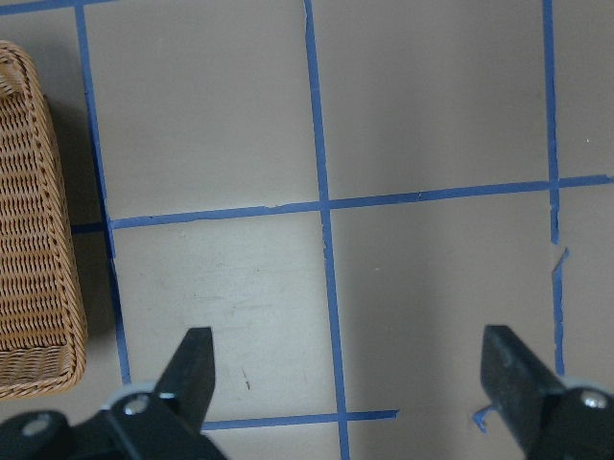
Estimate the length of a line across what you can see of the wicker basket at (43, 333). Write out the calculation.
Actual size ≈ 28.5 cm
Edge pixels: (43, 99), (43, 393)
Size in the image = 393 - 99 = 294 px
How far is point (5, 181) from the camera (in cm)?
47.2
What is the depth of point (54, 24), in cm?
46.7
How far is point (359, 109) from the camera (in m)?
0.464
